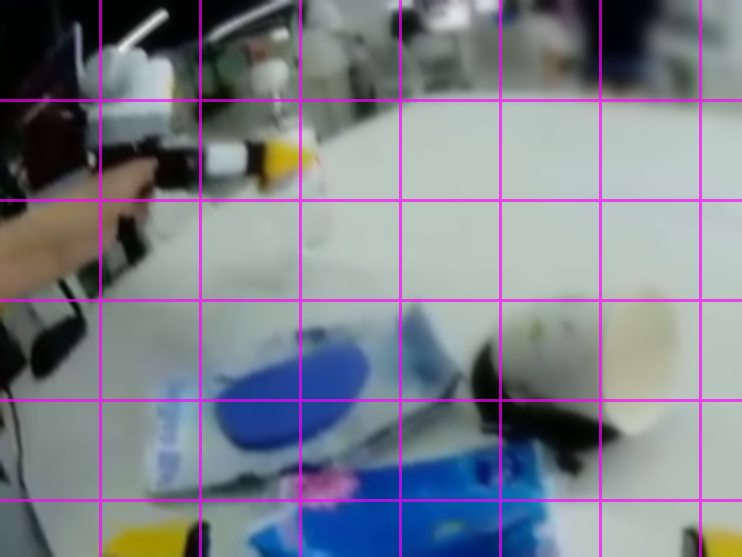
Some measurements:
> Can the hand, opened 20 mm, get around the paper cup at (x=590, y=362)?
no
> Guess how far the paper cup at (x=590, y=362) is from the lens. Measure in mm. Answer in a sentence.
The paper cup at (x=590, y=362) lies at roughly 172 mm from the camera.
